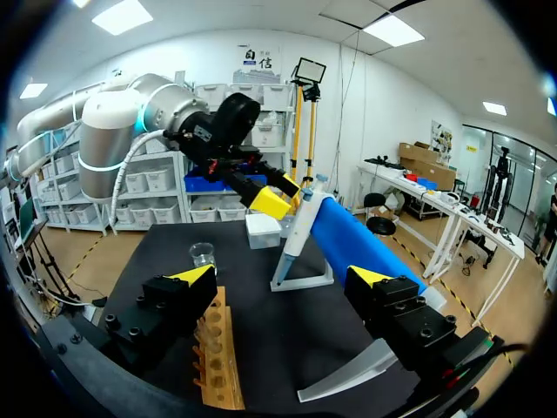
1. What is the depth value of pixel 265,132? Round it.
5 ft
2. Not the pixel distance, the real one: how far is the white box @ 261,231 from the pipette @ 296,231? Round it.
1 ft
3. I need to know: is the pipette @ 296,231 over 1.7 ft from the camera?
no
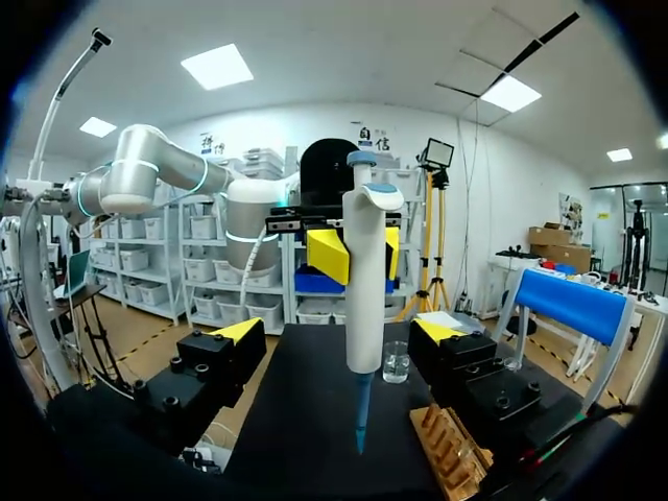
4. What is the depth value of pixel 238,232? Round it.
1 ft
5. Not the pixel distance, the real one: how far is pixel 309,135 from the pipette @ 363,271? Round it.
8 ft
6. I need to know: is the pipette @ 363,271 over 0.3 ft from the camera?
yes
